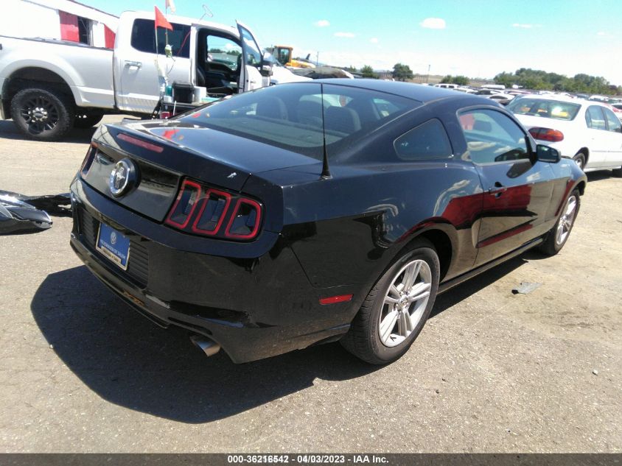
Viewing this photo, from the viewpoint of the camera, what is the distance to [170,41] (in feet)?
28.8

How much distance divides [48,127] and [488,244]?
8.17 meters

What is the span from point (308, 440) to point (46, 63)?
330 inches

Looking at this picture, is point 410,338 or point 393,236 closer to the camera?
point 393,236

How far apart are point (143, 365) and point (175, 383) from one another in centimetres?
24

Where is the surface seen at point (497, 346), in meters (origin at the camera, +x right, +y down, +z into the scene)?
(1.25, 0.76, 3.22)

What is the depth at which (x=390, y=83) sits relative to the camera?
11.8ft

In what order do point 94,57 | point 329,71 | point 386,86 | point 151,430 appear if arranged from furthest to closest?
1. point 329,71
2. point 94,57
3. point 386,86
4. point 151,430

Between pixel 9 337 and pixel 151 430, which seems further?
pixel 9 337

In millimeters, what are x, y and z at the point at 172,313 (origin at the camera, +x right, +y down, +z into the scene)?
(-617, 360, 2131)

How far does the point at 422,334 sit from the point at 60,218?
3.53 meters

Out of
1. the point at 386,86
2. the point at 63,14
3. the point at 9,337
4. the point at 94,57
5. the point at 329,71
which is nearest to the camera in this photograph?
the point at 9,337

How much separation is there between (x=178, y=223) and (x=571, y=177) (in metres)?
4.10

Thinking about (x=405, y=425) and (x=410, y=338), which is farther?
(x=410, y=338)

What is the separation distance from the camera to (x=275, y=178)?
2.07 m

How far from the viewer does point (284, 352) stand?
2.31 m

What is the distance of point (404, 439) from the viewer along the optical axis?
2.28m

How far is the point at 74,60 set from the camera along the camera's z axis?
8.30 m

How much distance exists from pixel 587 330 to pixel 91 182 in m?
3.58

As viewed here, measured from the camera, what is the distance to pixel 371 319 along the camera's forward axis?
254 centimetres

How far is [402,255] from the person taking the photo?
2.60 meters

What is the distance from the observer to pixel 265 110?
10.5 ft

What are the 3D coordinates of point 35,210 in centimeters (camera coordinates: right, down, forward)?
(-246, -20, 429)
